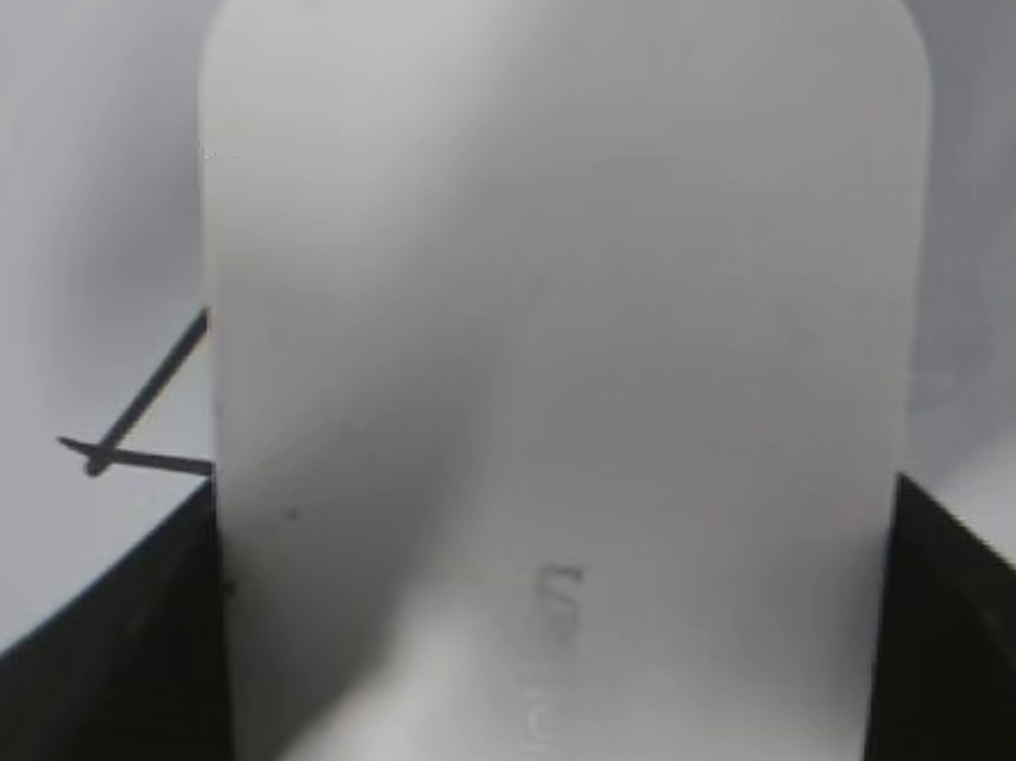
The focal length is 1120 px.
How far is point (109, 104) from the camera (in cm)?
14.1
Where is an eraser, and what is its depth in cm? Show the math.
Location: (555, 375)
Opposite edges: (217, 406), (904, 406)
Size in the image = 904 - 217 = 687 px
Real size: about 5.7 cm
Depth = focal length * real size / size in the image = 1120 * 5.7 / 687 = 9.3 cm
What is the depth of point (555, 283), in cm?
9.1
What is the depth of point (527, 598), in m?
0.097
